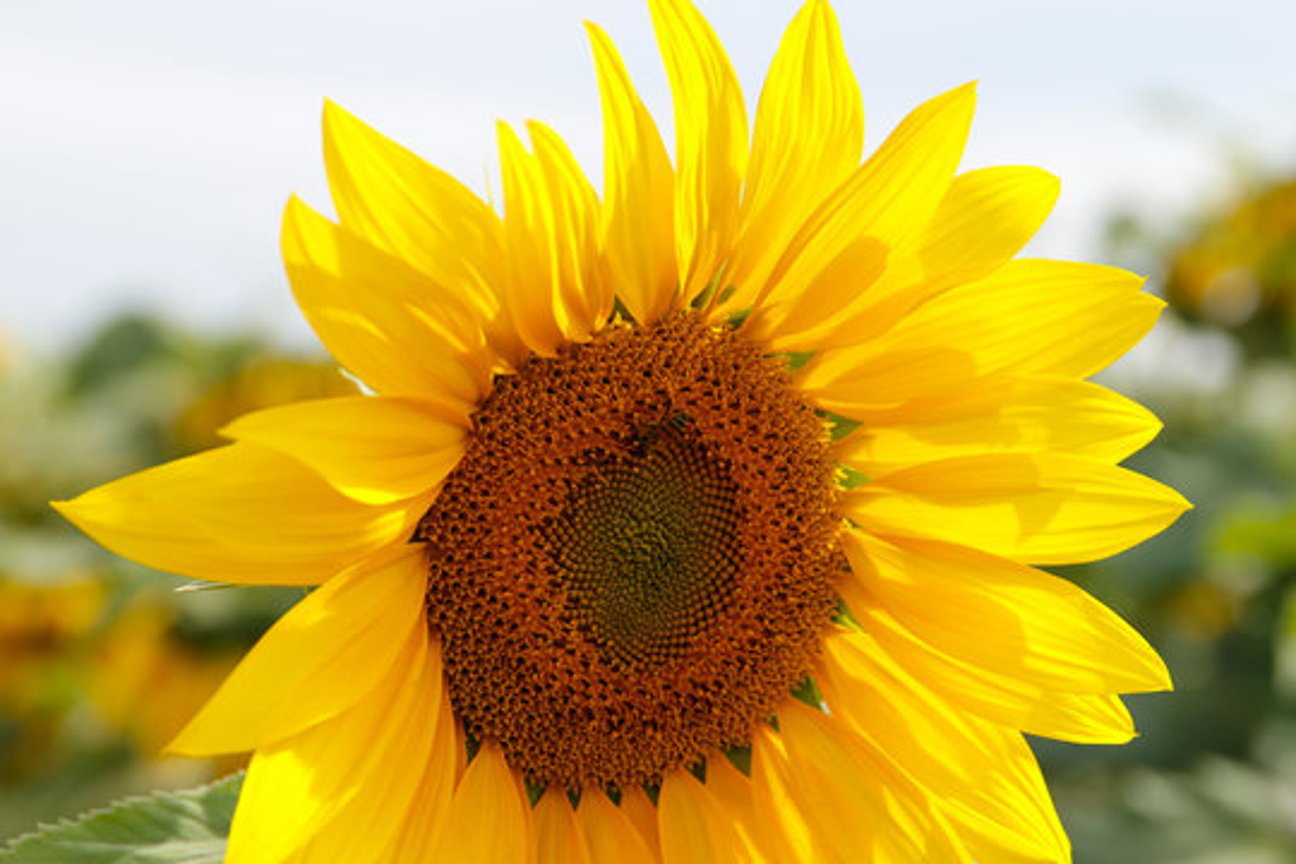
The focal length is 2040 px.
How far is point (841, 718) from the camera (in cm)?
48.6
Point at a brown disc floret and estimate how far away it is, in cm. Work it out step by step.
Position in the image: (634, 553)
Edge pixels: (534, 783), (726, 332)
Size in the image = √((726 - 534)² + (783 - 332)²) = 490 px
Actual size ≈ 11.4 cm
Depth = focal length · actual size / size in the image = 2040 · 11.4 / 490 = 47.5 cm
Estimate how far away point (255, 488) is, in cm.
40.9
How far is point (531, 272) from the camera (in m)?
0.426
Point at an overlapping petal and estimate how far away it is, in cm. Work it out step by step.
Position in the image: (238, 522)
Edge pixels: (56, 507), (406, 531)
Size in the image = √((406 - 56)² + (531 - 507)²) = 351 px
Actual size ≈ 7.0 cm
Depth = focal length · actual size / size in the image = 2040 · 7.0 / 351 = 40.7 cm
